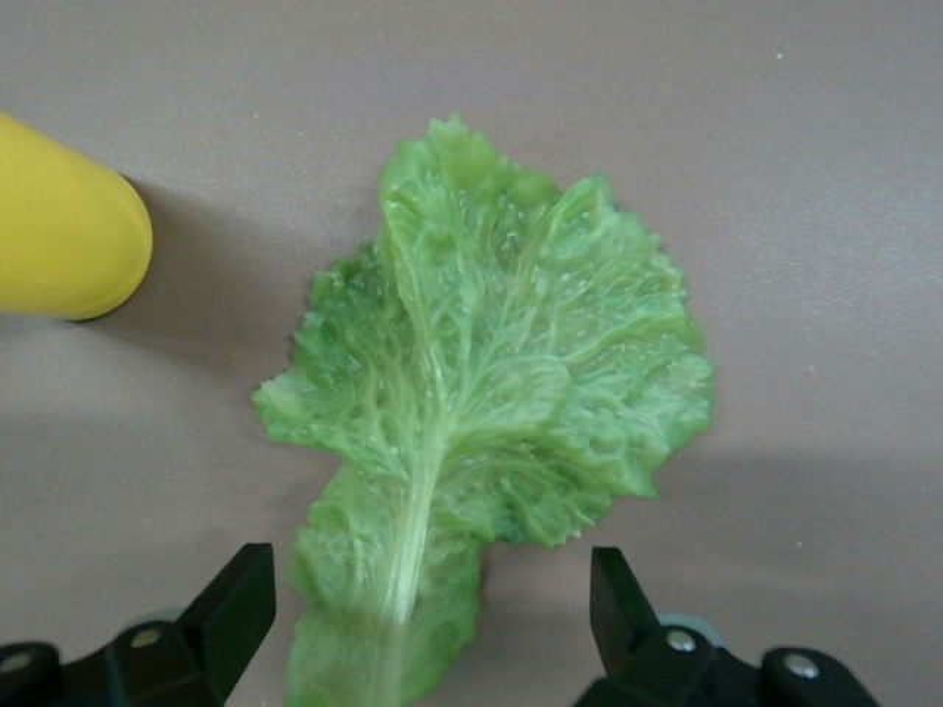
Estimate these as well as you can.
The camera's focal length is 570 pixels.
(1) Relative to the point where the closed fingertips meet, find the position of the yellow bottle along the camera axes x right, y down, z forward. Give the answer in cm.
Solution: (-8.7, -9.2, -2.7)
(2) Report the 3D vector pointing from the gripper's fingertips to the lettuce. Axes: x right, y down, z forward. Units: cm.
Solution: (1.7, -5.7, -1.2)
